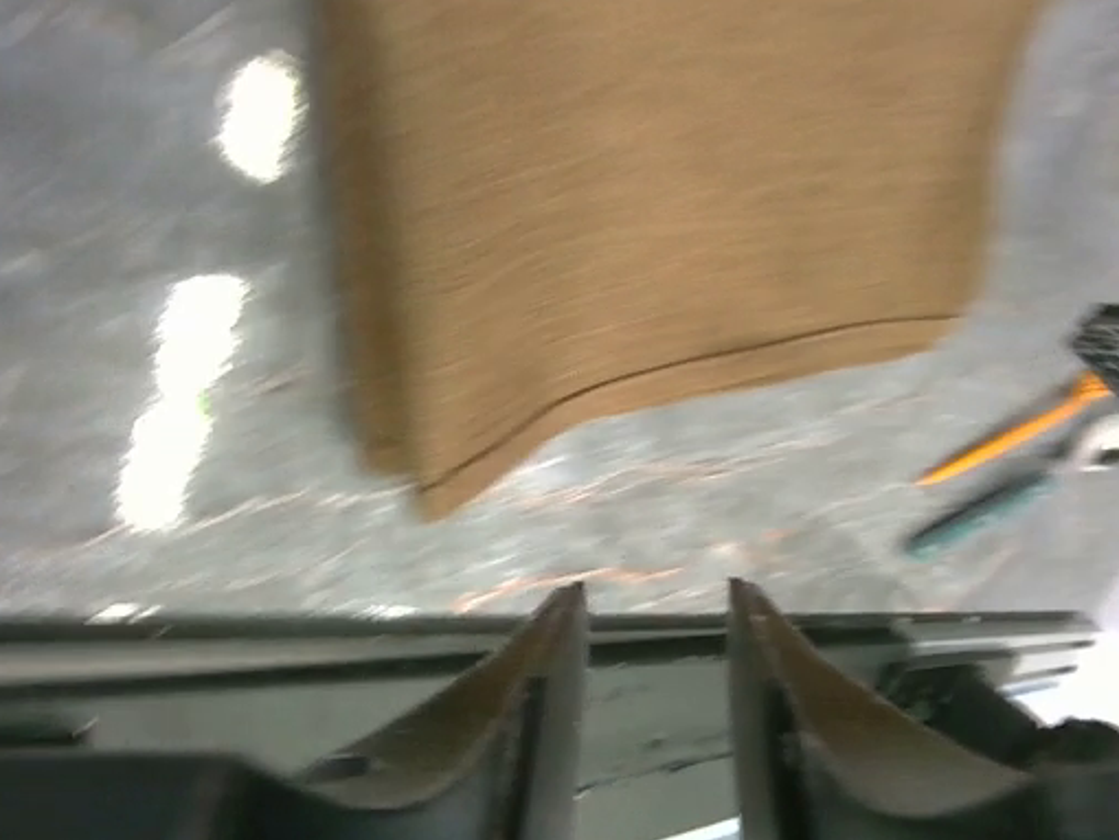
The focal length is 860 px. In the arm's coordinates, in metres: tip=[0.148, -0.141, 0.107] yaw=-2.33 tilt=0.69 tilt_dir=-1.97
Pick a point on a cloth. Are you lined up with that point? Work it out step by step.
Cloth: at (654, 185)
Where the gripper would land, going straight down: (427, 394)
Offset right in the picture ≈ 0.075 m
Offset up in the picture ≈ 0.033 m
Picture right, in the arm's axes = (cos(yaw), sin(yaw)) = (cos(-2.33), sin(-2.33)) = (-0.688, -0.725)
Picture up, in the arm's axes = (-sin(yaw), cos(yaw)) = (0.725, -0.688)
Move = offset right × picture right + offset up × picture up = 0.075 × (-0.688, -0.725) + 0.033 × (0.725, -0.688) = (-0.028, -0.077) m
New position = tip + move = (0.148, -0.141) + (-0.028, -0.077) = (0.120, -0.218) m
Length of the move = √((-0.028)² + (-0.077)²) = 0.082 m
Lined up (within 0.02 m)? 0.082 ≥ 0.02, so no
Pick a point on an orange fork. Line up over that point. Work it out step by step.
Orange fork: at (970, 455)
Where the gripper would land, going straight down: (427, 394)
Offset right in the picture ≈ 0.277 m
Offset up in the picture ≈ -0.144 m
Picture right, in the arm's axes = (cos(yaw), sin(yaw)) = (cos(-2.33), sin(-2.33)) = (-0.688, -0.725)
Picture up, in the arm's axes = (-sin(yaw), cos(yaw)) = (0.725, -0.688)
Move = offset right × picture right + offset up × picture up = 0.277 × (-0.688, -0.725) + (-0.144) × (0.725, -0.688) = (-0.295, -0.102) m
New position = tip + move = (0.148, -0.141) + (-0.295, -0.102) = (-0.147, -0.243) m
Length of the move = √((-0.295)² + (-0.102)²) = 0.312 m
Already lined up (within 0.02 m)? 0.312 ≥ 0.02, so no
